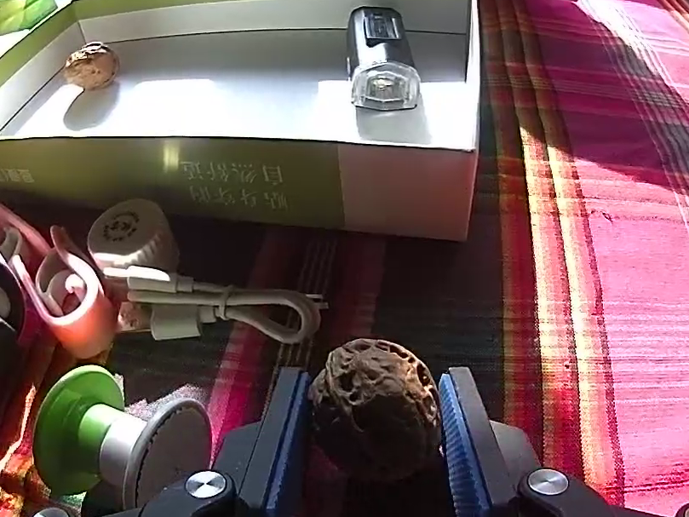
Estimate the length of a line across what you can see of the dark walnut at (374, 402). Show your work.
Actual size ≈ 3.1 cm
Edge pixels: (372, 339), (377, 481)
Size in the image = √((377 − 372)² + (481 − 339)²) = 142 px
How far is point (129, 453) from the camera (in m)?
0.094
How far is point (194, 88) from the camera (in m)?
0.231
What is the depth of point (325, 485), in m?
0.114
